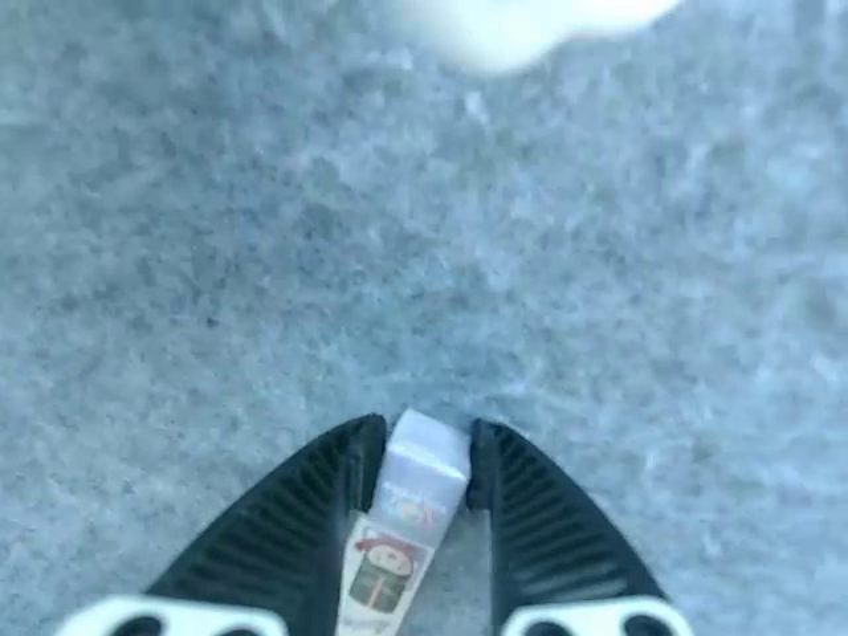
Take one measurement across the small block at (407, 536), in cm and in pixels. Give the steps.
Physical size ≈ 1.6 cm
Edge pixels: (361, 517), (438, 549)
Size in the image = √((438 − 361)² + (549 − 517)²) = 83 px
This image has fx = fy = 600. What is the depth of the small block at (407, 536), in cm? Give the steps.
Depth = focal length × physical size / size in the image = 600 × 1.6 / 83 = 11.6 cm
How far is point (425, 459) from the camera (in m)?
0.11
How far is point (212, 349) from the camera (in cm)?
14.1
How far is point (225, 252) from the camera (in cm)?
13.4
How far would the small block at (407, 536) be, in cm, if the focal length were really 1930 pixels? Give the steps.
Depth = focal length × physical size / size in the image = 1930 × 1.6 / 83 = 37.2 cm
